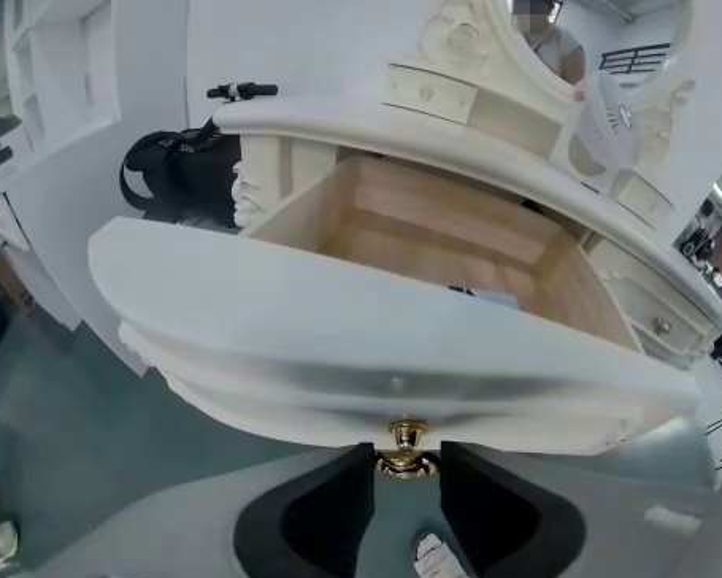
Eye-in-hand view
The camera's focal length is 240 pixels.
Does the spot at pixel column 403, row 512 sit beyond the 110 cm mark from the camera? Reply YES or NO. NO
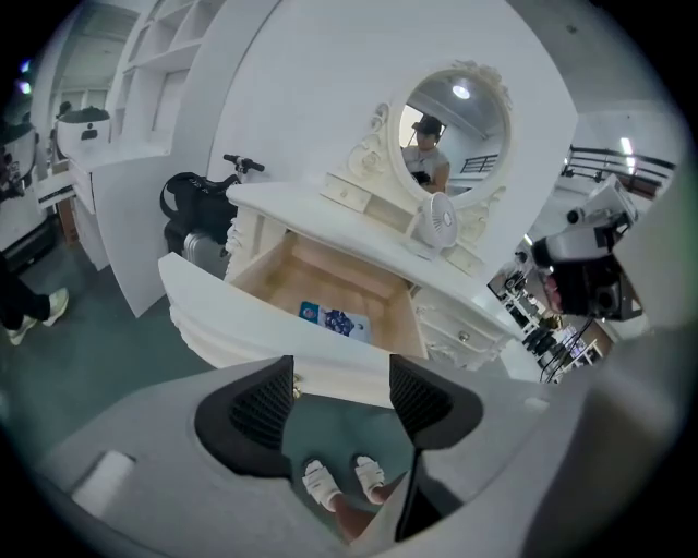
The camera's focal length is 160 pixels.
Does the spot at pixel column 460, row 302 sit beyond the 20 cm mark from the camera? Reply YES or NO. YES
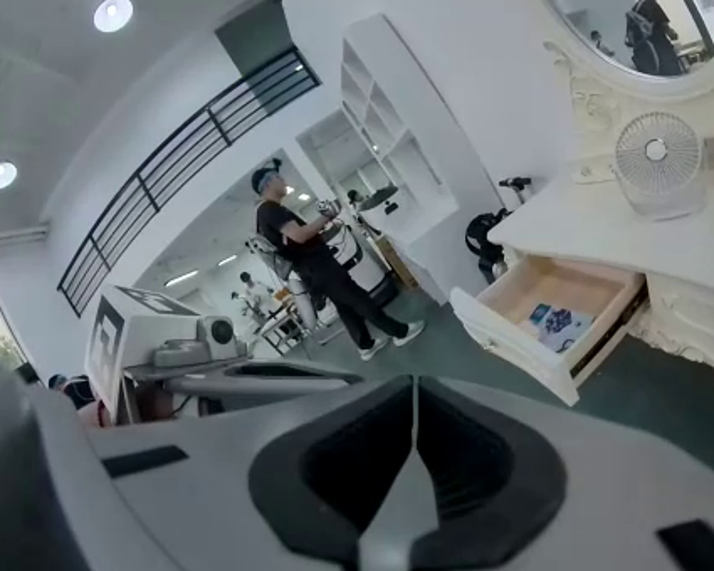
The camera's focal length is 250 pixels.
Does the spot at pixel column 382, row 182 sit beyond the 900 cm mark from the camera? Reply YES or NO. NO
